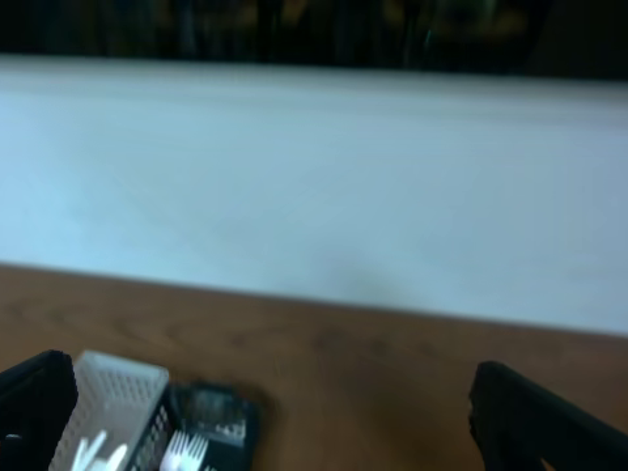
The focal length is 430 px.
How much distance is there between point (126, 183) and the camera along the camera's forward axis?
24.36 inches

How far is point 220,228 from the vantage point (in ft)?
2.162

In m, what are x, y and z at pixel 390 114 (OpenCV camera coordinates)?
(0.090, -0.145, 0.519)

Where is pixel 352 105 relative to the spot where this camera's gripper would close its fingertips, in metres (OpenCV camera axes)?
(0.055, -0.191, 0.421)

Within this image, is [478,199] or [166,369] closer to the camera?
[478,199]

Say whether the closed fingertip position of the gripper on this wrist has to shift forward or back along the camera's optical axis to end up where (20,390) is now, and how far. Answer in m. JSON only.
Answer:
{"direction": "back", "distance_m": 0.020}

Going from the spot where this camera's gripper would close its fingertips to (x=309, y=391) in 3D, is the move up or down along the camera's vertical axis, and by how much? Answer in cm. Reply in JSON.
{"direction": "down", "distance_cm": 19.2}

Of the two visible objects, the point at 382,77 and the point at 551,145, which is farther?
the point at 551,145

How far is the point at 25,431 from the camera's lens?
7.5 cm

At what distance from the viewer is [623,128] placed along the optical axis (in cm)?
51.2

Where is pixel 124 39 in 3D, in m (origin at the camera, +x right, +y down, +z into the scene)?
(-0.281, -0.292, 0.602)

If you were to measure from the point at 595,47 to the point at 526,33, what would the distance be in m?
0.092

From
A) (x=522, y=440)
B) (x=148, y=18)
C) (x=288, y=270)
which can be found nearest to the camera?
(x=522, y=440)

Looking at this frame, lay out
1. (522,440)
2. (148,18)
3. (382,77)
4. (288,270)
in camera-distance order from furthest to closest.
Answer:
(288,270), (148,18), (382,77), (522,440)

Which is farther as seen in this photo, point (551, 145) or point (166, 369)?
point (166, 369)

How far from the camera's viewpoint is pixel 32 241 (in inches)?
28.34

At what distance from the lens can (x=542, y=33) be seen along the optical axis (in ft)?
1.953

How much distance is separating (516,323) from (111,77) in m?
0.717

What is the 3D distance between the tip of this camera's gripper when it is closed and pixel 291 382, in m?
0.565

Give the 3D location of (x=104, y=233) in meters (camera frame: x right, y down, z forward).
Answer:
(-0.357, -0.003, 0.688)

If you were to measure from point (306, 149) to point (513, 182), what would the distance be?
266 millimetres

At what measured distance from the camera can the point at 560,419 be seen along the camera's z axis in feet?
0.238

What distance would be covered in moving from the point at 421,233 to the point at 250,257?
0.882 feet

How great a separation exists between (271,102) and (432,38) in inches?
10.14

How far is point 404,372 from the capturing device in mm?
655

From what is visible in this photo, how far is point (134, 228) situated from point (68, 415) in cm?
63.3

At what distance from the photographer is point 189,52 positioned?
614 mm
